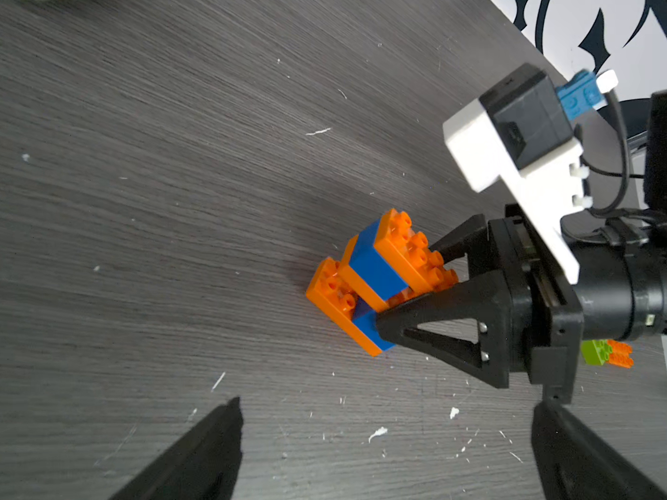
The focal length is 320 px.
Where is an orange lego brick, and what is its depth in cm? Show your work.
Location: (400, 245)
Endpoints: (381, 219), (436, 286)
Size in pixels = √((436 − 381)² + (286 − 219)²) = 87 px
True size ≈ 4.6 cm
Distance from the camera = focal length × true size / size in pixels = 320 × 4.6 / 87 = 16.9 cm
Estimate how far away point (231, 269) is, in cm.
19.5
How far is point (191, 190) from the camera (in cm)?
19.2
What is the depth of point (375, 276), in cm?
17.8
